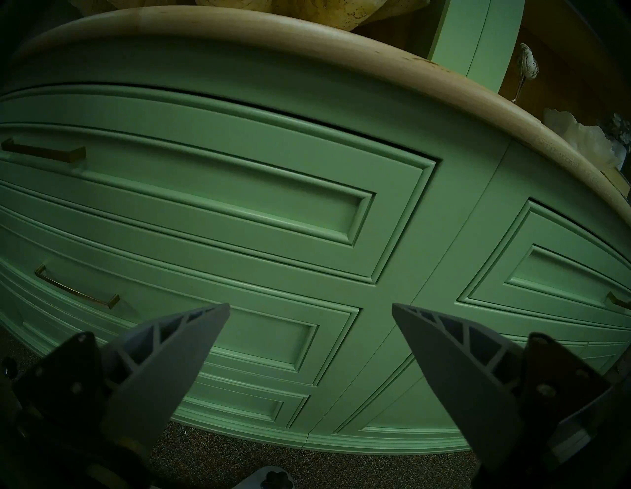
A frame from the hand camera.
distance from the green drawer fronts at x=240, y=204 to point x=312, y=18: 21 cm.
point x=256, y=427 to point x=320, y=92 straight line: 66 cm.
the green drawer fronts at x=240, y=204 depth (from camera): 22 cm.
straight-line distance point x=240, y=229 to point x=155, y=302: 18 cm.
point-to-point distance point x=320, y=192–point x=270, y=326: 19 cm.
